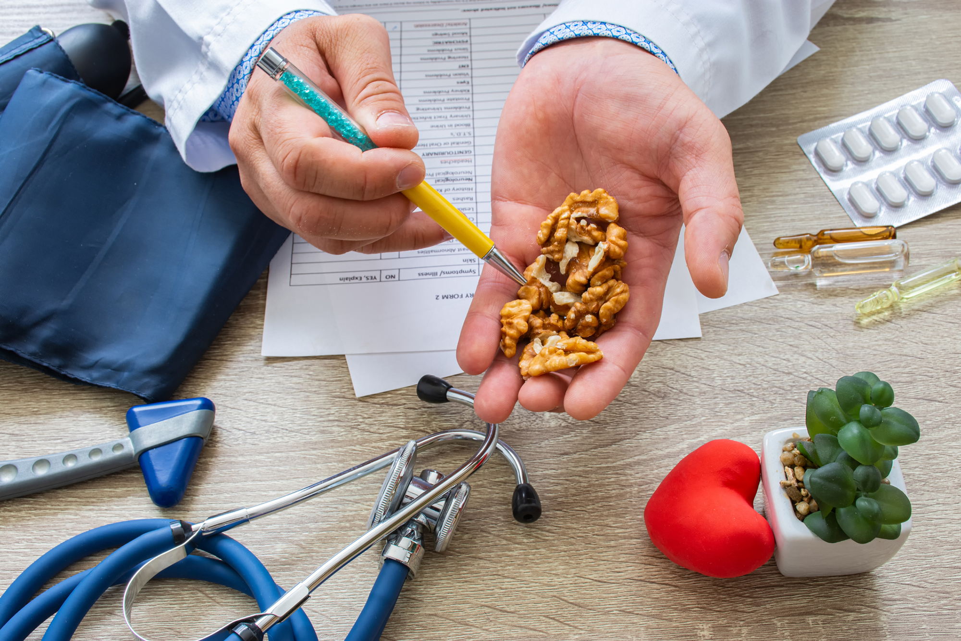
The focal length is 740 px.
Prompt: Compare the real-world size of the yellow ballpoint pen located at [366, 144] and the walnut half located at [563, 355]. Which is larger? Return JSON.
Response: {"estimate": "yellow ballpoint pen"}

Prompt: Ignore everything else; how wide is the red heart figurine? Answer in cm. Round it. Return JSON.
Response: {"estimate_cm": 5}

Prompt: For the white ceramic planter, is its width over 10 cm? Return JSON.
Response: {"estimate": false}

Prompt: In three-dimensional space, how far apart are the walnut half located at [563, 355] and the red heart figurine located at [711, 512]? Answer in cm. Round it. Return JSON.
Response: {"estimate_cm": 9}

